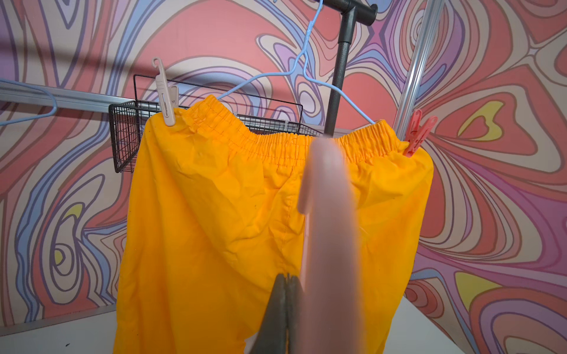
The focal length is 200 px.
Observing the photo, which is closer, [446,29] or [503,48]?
[503,48]

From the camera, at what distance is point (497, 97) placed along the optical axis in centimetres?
49.3

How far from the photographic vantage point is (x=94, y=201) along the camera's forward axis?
17.03 inches

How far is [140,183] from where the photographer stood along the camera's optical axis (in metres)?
0.27

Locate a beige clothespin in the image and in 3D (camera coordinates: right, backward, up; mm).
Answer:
(164, 94), at (-155, -255, 96)

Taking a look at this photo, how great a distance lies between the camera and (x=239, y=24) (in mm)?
462

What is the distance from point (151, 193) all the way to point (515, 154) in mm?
751

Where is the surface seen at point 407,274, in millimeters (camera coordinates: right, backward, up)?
(177, -286, -136)

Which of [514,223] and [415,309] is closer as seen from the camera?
[514,223]

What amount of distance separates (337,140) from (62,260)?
626 millimetres

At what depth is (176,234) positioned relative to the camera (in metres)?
0.30

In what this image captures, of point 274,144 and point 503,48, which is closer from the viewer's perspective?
point 274,144

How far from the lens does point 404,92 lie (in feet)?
2.26

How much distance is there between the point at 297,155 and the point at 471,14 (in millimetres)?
699

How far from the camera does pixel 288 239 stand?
0.873 feet

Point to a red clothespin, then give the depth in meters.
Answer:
(417,135), 0.234 meters

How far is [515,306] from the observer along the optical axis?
459mm

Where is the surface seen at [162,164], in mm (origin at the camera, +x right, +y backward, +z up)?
(-164, -267, 12)

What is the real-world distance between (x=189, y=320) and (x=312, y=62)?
0.63 metres
